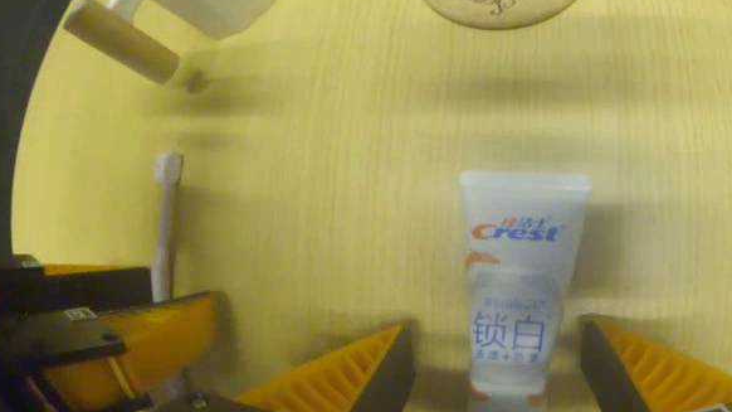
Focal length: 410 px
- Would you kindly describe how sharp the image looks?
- The image is somewhat soft and blurry, especially around the orange and black part at the lower left.
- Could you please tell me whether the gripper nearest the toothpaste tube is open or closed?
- It is open.
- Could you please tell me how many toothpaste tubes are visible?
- There is one toothpaste tube visible.
- Find which of the spot at [582, 247] and the toothbrush seen at [165, 216] lies farther from the camera.
- The toothbrush seen at [165, 216]
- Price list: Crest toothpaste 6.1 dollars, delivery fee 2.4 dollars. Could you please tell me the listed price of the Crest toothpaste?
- The Crest toothpaste is listed at 6.1 dollars.
